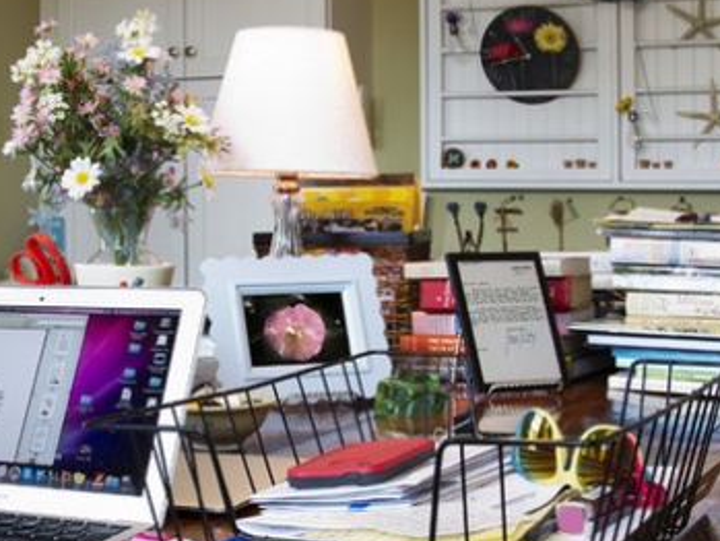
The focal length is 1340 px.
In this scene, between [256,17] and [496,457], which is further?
[256,17]

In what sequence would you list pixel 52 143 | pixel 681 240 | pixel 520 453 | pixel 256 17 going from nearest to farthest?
pixel 520 453
pixel 52 143
pixel 681 240
pixel 256 17

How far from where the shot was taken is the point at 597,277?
2421 millimetres

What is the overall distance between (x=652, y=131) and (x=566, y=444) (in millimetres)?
3962

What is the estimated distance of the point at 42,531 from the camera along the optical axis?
1.07 m

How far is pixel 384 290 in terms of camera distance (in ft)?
7.42

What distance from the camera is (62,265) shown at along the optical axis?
1.76 metres

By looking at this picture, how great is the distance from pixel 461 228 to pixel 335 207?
2.40m

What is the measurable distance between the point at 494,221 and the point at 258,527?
13.4 ft

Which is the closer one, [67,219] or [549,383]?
[549,383]

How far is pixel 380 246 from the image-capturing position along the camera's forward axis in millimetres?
2304

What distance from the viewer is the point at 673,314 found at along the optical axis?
2.09 m

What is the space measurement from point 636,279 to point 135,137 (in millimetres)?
843

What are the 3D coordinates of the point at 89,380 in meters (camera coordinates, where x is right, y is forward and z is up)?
(-0.24, 1.18, -0.10)

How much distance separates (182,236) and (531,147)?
4.14ft

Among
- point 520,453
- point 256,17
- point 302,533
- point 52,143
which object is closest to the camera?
point 302,533

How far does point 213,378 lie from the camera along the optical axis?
177 centimetres

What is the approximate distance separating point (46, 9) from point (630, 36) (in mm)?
2079

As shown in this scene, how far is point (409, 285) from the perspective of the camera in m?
2.25

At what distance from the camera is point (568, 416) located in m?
1.78

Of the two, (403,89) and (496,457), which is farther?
(403,89)

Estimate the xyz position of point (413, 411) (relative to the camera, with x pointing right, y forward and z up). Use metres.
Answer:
(0.07, 1.64, -0.17)

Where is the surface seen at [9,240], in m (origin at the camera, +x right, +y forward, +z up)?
(-1.24, 4.66, 0.11)
